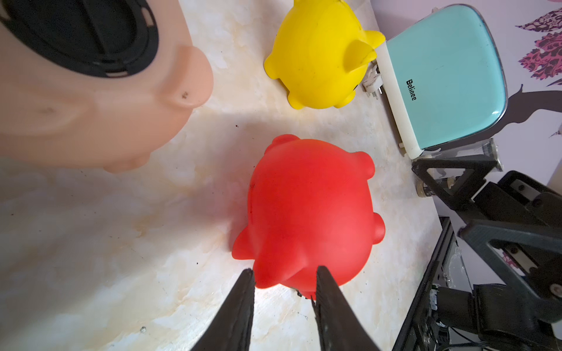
Can you tell how far the red piggy bank near column 315, row 224 is from the camera?
[1] 7.1 cm
[2] 12.2 cm
[2]
Planning a pinch grasp on the red piggy bank near column 315, row 224: how wide is it?
[1] 10.6 cm
[2] 22.1 cm
[3] 15.3 cm
[1]
